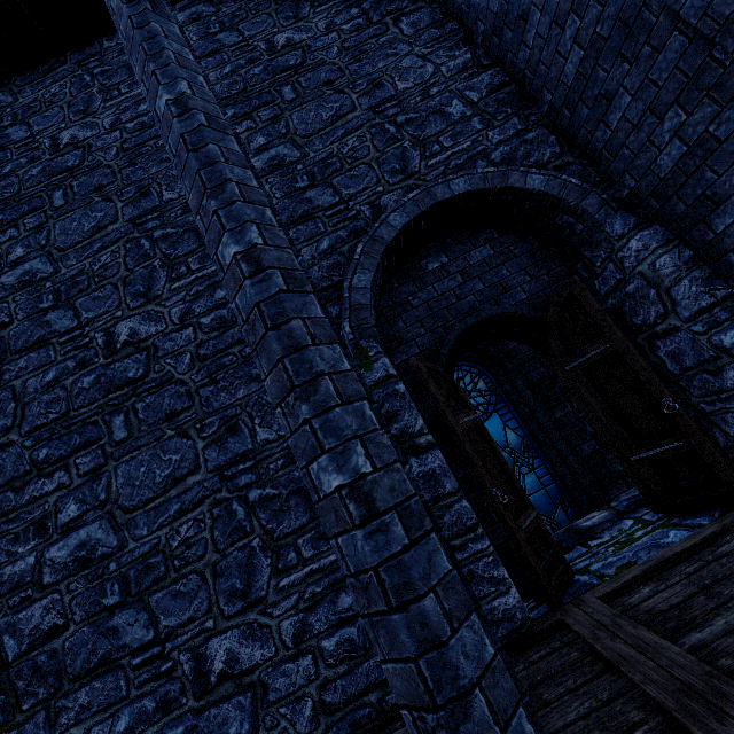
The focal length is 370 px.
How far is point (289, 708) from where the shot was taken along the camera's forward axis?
119 inches

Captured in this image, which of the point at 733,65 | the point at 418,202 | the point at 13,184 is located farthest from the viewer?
the point at 13,184

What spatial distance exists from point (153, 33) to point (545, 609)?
593 centimetres

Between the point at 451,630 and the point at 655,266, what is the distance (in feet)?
13.0

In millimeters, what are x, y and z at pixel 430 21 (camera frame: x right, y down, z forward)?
(925, -5027, 5336)

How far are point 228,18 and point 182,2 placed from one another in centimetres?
101

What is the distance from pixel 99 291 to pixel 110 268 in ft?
1.07

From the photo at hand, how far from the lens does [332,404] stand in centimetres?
189

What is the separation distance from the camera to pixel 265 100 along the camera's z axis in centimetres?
518

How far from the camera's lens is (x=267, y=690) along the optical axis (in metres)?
3.08

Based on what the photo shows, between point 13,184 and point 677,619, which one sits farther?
point 13,184

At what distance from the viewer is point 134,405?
13.1ft

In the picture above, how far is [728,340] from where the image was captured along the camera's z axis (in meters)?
3.40

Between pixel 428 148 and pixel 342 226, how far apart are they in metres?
1.53

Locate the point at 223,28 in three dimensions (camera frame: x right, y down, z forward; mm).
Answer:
(-2255, -5310, 5750)

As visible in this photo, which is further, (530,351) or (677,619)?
(530,351)

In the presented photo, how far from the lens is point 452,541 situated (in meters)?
3.07

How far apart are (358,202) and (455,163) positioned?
1.30 meters

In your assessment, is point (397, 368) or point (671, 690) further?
point (397, 368)

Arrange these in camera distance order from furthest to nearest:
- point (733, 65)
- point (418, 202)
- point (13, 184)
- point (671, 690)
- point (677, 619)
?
point (13, 184) > point (418, 202) > point (733, 65) > point (677, 619) > point (671, 690)

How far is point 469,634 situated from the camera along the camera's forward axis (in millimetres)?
1616

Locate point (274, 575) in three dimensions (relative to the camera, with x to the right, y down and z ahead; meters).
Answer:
(-0.84, 1.90, 3.34)

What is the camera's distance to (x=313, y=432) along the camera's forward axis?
185 cm
